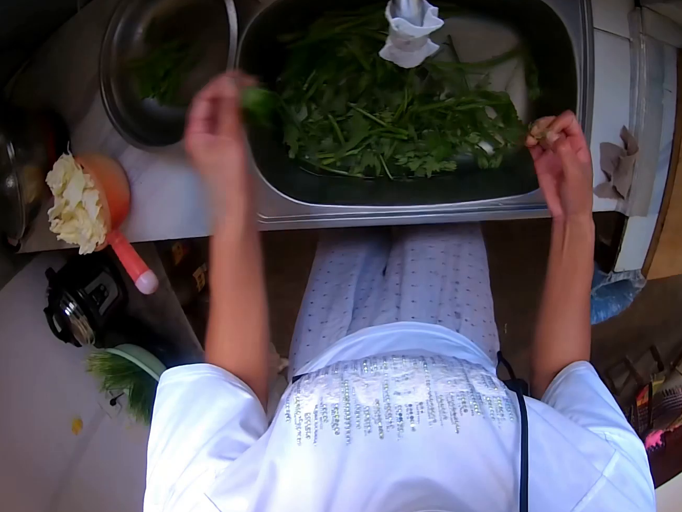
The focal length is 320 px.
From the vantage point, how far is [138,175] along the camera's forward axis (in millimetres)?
473

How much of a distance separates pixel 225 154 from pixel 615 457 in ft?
1.36

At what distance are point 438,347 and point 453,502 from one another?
0.24 metres

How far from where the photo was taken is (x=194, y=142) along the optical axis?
0.27m

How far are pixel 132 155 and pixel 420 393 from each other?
1.847 ft

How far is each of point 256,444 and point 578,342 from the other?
37.7cm

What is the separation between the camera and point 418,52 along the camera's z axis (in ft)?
0.55

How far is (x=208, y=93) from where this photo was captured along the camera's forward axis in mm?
256

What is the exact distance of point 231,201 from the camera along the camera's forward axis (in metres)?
0.28

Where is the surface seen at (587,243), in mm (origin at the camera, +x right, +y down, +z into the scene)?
(277, -10, 287)

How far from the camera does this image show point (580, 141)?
0.26m

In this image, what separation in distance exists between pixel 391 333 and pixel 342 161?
29.6 centimetres

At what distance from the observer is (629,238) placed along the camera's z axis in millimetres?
411

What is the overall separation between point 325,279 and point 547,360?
0.39 m

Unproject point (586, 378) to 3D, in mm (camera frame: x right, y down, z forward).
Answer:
(258, 138, 254)

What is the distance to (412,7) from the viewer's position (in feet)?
0.43

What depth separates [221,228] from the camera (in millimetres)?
290

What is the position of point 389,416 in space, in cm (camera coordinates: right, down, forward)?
(3.7, 13.4, 24.3)
